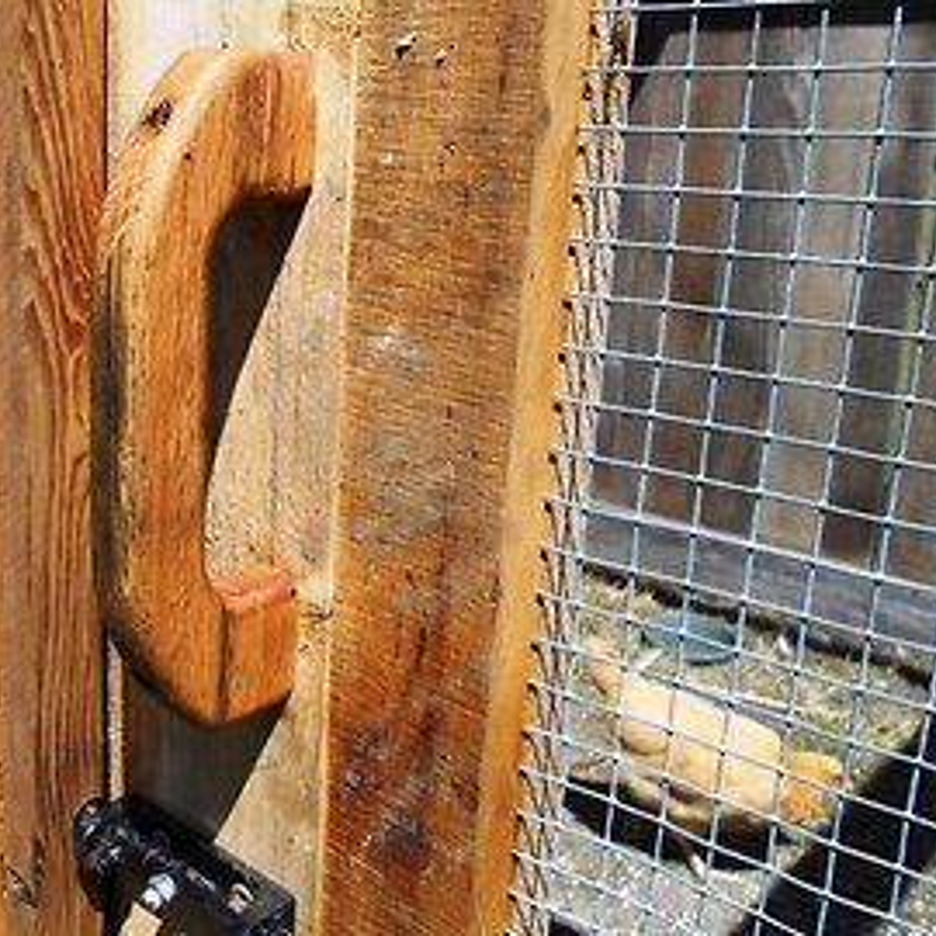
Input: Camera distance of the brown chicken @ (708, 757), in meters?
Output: 2.52 metres.
